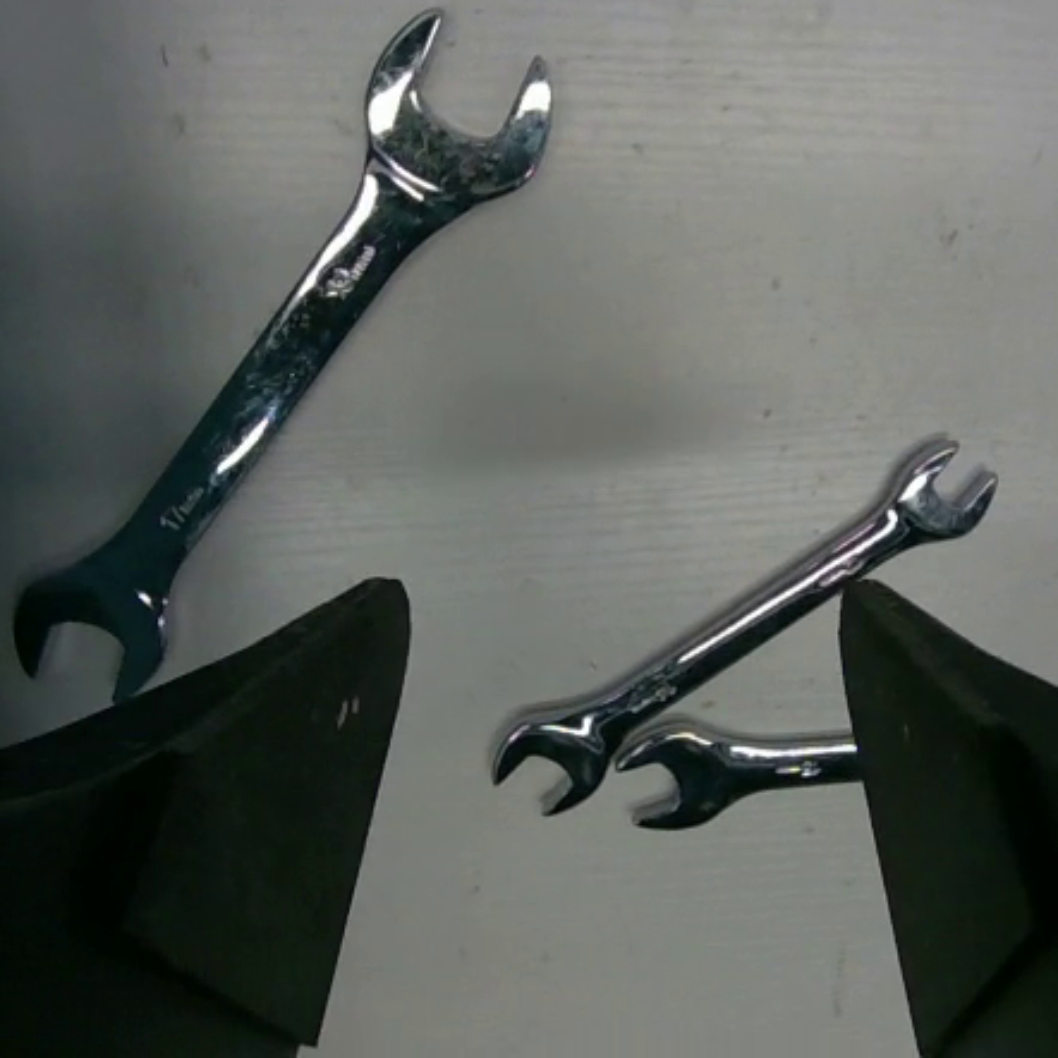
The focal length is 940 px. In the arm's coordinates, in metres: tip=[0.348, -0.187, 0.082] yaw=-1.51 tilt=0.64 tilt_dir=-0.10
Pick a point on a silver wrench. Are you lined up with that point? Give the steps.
Silver wrench: pixel (716, 769)
Where the gripper would land if it went straight down: (597, 478)
Offset right in the image ≈ 0.030 m
Offset up in the image ≈ -0.083 m
Image right, in the arm's axes = (cos(yaw), sin(yaw)) = (cos(-1.51), sin(-1.51)) = (0.061, -0.998)
Image up, in the arm's axes = (-sin(yaw), cos(yaw)) = (0.998, 0.061)
Move = offset right × image right + offset up × image up = 0.030 × (0.061, -0.998) + (-0.083) × (0.998, 0.061) = (-0.081, -0.035) m
New position = tip + move = (0.348, -0.187) + (-0.081, -0.035) = (0.267, -0.222) m
Length of the move = √((-0.081)² + (-0.035)²) = 0.088 m
Lined up (within 0.02 m)? 0.088 ≥ 0.02, so no
